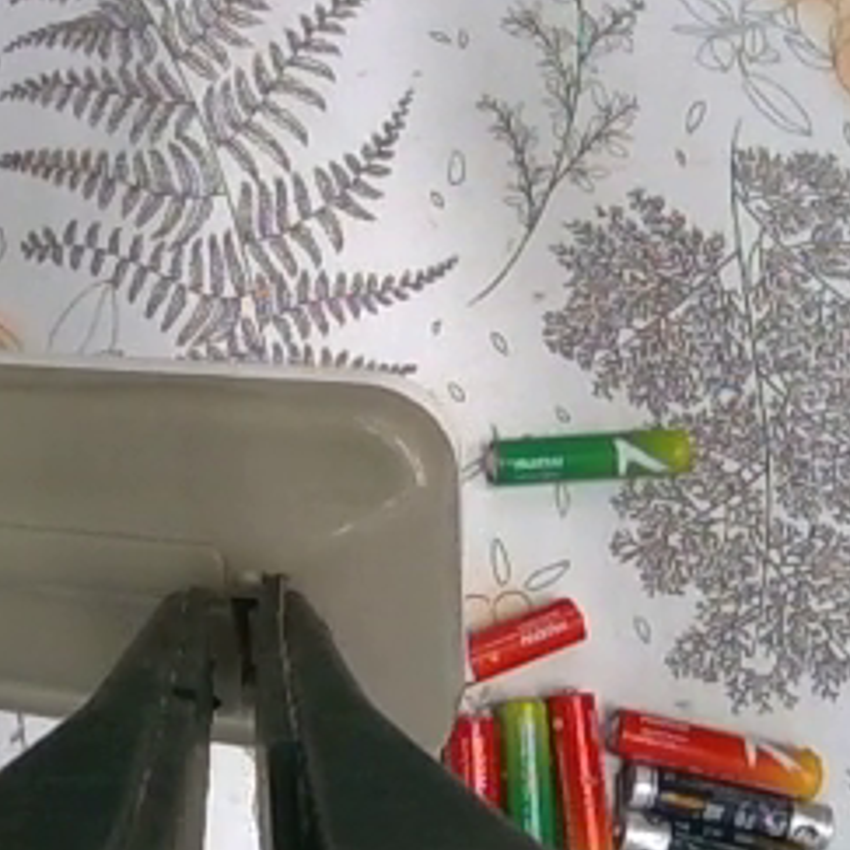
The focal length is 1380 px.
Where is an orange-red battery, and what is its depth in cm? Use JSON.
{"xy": [767, 764], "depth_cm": 28.3}
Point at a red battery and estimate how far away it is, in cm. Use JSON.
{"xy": [547, 631], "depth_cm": 29.0}
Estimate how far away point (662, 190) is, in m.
0.322
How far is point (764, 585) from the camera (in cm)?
30.1
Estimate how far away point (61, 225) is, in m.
0.318
